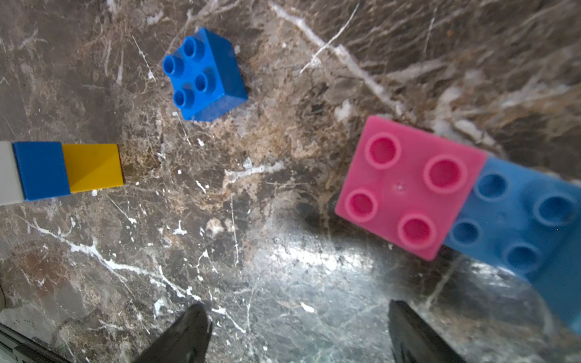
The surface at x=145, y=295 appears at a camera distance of 21cm.
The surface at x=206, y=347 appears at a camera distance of 10cm.
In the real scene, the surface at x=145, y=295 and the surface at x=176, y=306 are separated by 4cm, point to point.
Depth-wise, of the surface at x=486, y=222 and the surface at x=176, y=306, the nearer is the surface at x=486, y=222.
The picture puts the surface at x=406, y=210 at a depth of 7cm.
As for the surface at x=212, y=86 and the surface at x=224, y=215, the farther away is the surface at x=224, y=215.
